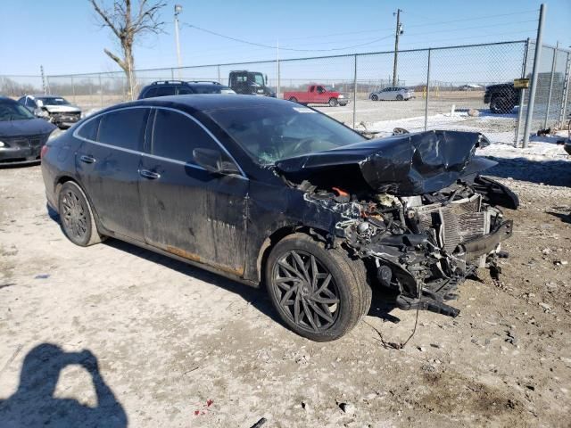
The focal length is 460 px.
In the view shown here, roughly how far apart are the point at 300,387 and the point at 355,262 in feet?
2.83

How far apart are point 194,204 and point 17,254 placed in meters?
2.69

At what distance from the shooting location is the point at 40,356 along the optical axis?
3.22 m

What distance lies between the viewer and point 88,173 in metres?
4.80

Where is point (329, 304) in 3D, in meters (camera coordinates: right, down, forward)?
(0.30, 0.62, 3.17)

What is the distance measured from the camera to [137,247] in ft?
17.5

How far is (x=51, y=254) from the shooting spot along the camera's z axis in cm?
515

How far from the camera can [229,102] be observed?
4297 millimetres

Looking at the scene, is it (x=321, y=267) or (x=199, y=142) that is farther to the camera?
(x=199, y=142)

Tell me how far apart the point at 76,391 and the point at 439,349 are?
7.85ft

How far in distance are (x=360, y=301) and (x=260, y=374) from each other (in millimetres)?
808

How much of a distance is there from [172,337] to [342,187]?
5.50ft

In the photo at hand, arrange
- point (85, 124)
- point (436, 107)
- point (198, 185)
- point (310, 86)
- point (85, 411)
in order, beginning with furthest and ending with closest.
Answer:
point (310, 86) > point (436, 107) > point (85, 124) > point (198, 185) > point (85, 411)

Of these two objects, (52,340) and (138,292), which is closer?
(52,340)

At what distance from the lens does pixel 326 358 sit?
3.13 metres

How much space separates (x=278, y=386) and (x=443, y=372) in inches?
41.8

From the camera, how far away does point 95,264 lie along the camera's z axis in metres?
4.86

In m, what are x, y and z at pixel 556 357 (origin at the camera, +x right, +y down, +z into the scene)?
(1.81, 0.96, 3.09)

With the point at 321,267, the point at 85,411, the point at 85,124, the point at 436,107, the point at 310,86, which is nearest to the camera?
the point at 85,411

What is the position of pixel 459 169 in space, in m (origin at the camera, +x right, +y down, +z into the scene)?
(1.37, -0.35, 3.65)

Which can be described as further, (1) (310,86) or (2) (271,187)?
(1) (310,86)

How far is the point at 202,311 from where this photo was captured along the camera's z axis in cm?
381

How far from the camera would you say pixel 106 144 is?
4703mm
